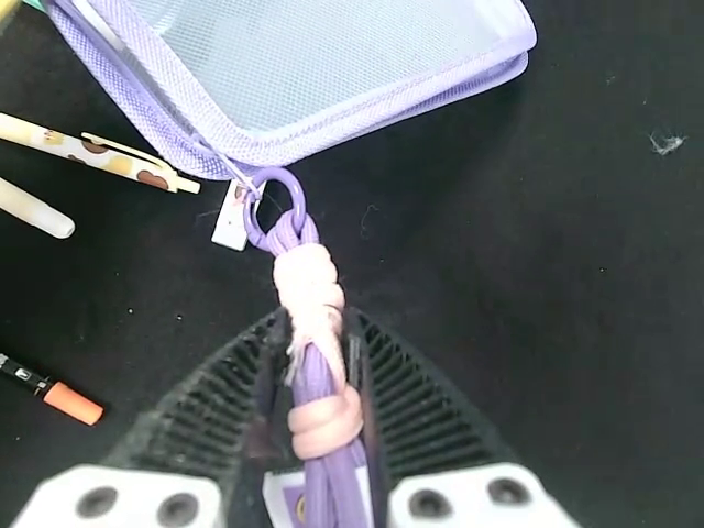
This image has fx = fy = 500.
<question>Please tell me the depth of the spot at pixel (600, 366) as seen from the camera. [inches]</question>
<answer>12.0</answer>
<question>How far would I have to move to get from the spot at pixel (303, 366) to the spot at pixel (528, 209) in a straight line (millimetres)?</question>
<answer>220</answer>
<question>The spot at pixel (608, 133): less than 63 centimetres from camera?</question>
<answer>yes</answer>
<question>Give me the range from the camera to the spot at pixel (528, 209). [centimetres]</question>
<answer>29.7</answer>
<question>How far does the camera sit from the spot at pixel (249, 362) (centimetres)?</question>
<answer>11.1</answer>
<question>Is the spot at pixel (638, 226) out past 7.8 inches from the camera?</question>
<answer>yes</answer>
